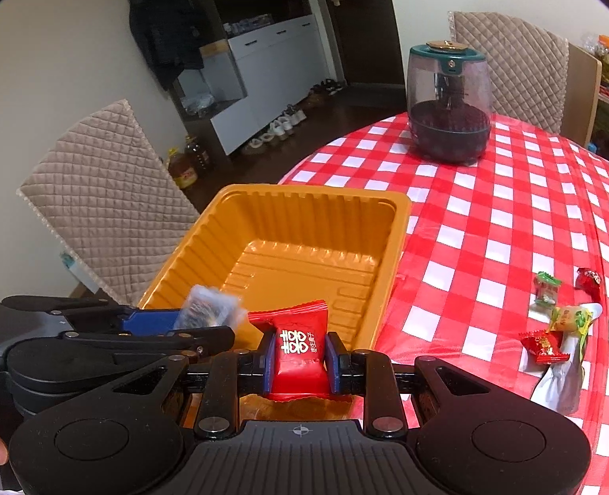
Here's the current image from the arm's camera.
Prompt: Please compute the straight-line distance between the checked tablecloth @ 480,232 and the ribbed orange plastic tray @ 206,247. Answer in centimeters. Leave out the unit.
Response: 30.5

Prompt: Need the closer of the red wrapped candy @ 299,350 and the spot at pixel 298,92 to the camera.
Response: red wrapped candy @ 299,350

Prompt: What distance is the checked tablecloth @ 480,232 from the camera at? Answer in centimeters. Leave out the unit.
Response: 29.0

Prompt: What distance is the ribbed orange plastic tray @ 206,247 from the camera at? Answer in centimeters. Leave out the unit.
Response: 31.3

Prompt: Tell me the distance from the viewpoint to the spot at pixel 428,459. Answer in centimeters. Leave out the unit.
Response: 4.1

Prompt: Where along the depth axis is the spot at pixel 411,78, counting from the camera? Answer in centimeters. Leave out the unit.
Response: 33.9

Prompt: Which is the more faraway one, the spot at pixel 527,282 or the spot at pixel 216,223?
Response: spot at pixel 216,223

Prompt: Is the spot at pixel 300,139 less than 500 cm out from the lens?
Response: yes

